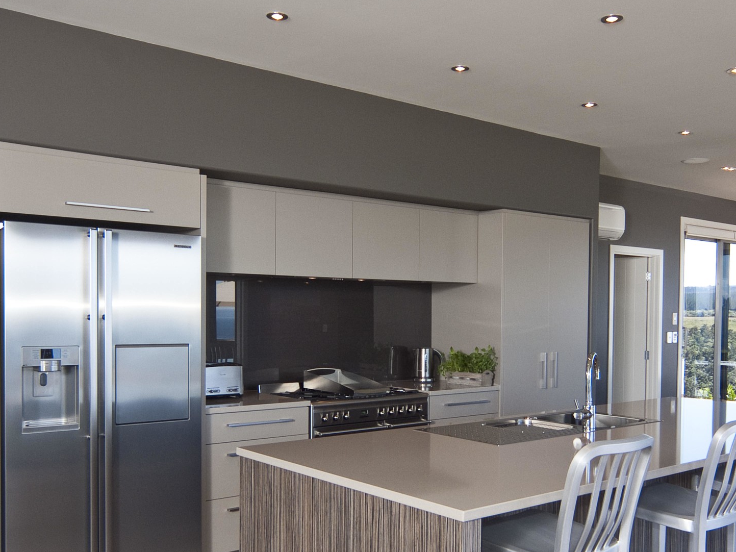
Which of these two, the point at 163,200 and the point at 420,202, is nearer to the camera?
the point at 163,200

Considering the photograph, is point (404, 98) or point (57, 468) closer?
point (57, 468)

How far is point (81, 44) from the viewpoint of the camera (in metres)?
3.44

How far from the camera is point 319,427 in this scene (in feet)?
13.5

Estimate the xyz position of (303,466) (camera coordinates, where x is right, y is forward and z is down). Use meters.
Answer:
(-0.20, 2.42, 0.59)

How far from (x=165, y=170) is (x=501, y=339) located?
94.7 inches

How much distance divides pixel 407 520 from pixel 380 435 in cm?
93

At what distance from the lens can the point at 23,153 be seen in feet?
10.7

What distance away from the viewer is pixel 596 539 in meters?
2.11

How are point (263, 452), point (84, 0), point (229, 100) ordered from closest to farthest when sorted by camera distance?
point (263, 452), point (84, 0), point (229, 100)

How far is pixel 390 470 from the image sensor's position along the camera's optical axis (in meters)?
2.35

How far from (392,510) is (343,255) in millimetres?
2543

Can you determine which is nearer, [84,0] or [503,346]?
[84,0]

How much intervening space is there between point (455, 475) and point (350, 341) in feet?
9.25

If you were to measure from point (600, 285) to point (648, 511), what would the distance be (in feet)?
14.3

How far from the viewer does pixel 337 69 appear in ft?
13.2

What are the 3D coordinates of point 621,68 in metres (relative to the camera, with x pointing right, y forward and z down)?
(1.25, 3.93, -1.02)

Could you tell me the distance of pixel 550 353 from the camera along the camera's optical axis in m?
5.36

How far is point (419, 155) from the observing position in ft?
15.2

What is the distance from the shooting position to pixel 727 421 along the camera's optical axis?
3.29m

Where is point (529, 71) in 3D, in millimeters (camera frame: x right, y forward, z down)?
(810, 3997, -1016)

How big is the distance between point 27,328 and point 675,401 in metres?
3.11

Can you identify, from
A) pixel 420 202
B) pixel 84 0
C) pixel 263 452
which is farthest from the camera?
pixel 420 202
